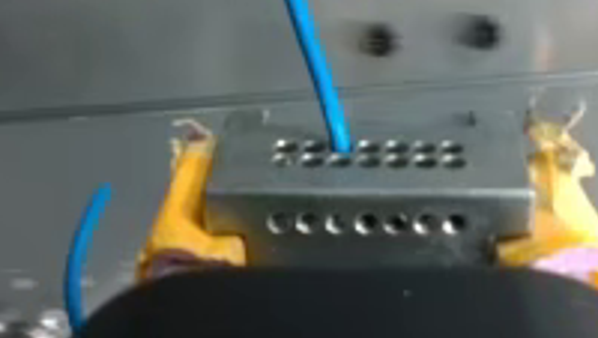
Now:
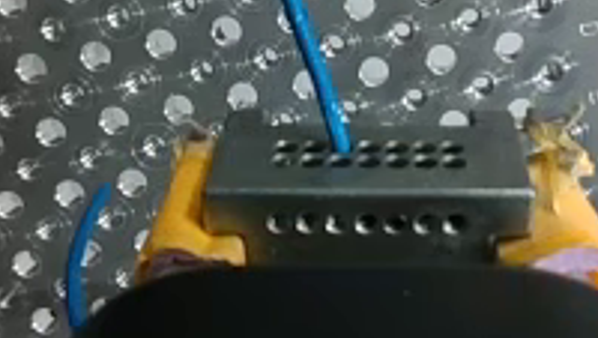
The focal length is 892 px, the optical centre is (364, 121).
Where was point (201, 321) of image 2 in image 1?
on the gripper
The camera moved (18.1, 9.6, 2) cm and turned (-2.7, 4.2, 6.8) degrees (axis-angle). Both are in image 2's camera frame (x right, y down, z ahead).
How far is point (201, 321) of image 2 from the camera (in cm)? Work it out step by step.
Match in image 1: it moves with the camera, so can't triangulate
Estimated depth ≈ 8.5 cm
